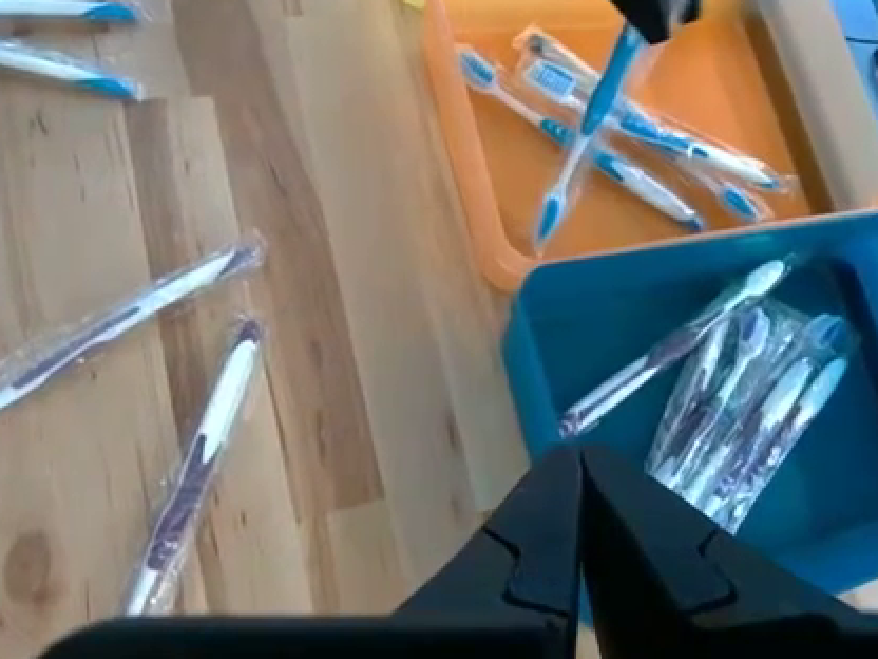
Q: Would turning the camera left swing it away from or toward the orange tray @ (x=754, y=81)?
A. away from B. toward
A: A
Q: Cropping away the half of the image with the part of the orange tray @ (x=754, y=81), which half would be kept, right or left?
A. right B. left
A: B
